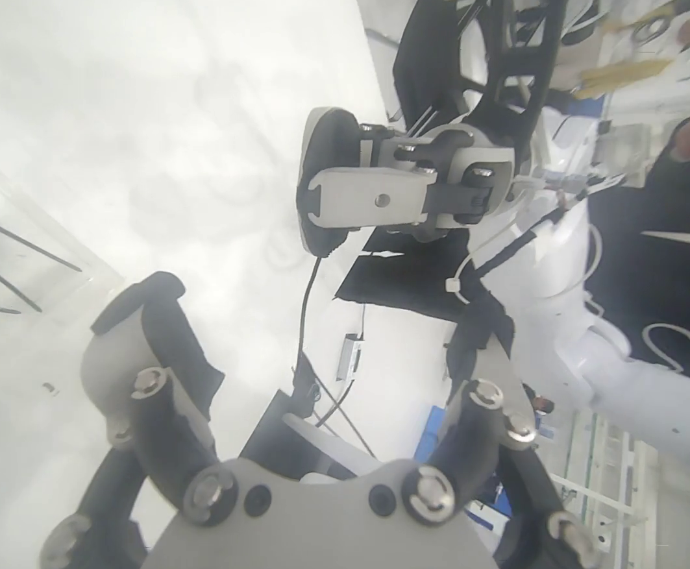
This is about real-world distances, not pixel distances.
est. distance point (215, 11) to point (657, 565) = 618 centimeters
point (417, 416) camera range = 298 centimeters
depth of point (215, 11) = 24 centimeters
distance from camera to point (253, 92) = 28 centimeters
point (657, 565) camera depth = 355 centimeters
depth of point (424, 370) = 303 centimeters
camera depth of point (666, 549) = 358 centimeters
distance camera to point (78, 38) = 18 centimeters
